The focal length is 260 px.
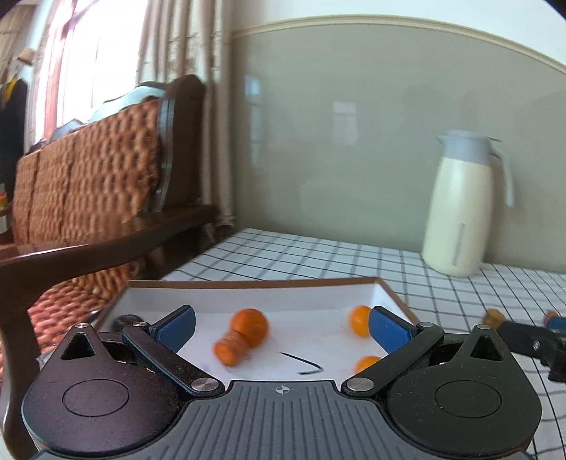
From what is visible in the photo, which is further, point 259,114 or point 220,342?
point 259,114

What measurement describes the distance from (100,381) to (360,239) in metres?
0.604

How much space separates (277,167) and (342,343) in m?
0.472

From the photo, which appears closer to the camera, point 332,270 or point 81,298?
point 332,270

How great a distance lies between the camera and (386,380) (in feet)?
0.201

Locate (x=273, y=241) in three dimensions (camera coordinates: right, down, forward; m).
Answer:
(-0.020, -0.008, 0.587)

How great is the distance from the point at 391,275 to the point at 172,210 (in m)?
0.462

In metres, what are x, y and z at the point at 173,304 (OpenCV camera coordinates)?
(-0.137, 0.075, 0.306)

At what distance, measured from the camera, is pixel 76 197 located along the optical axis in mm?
637

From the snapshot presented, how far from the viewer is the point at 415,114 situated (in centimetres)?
47.6

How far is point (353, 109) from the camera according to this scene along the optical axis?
0.525 metres

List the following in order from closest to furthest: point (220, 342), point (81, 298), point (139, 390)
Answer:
point (139, 390) < point (220, 342) < point (81, 298)

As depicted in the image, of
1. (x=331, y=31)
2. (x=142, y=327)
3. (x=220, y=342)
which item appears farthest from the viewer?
(x=331, y=31)

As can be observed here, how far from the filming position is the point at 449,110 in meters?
0.442

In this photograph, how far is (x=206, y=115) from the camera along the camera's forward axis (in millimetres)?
591

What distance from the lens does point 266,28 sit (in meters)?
0.518

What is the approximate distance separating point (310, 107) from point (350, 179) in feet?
0.643

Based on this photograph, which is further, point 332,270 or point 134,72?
point 134,72

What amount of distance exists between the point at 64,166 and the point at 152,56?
1.699 ft

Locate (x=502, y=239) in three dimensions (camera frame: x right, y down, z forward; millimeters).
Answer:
(523, -12, 469)

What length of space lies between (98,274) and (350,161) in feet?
2.327

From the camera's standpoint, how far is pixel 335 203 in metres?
0.606

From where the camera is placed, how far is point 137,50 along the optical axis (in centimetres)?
56.4
